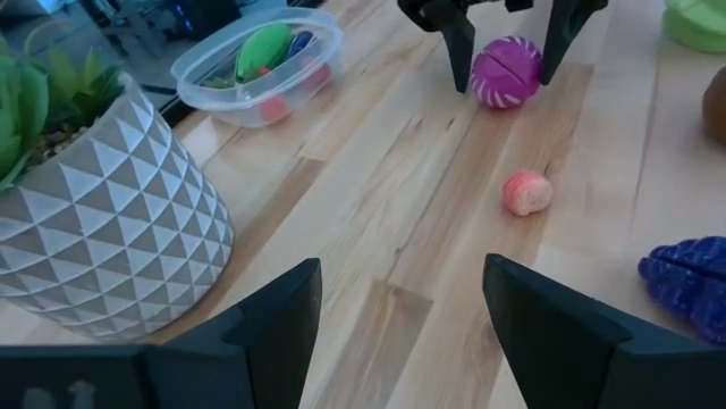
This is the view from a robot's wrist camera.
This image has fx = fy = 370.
1. How far away is the pink-and-white striped ball from the hand's fingertips in cm? Leave out the unit.
24
2. Project the fingertip-to-small pink toy fruit at x=528, y=188 vector onto the approach axis: how long is it in cm? Leave out the unit.
12
3. how much left or right till im lined up with the small pink toy fruit at x=528, y=188
(Unit: cm) Leave out the unit. Positive means right.
9
4. distance gripper fingertips→the white patterned pot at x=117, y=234 in cm? Leave out the unit.
16
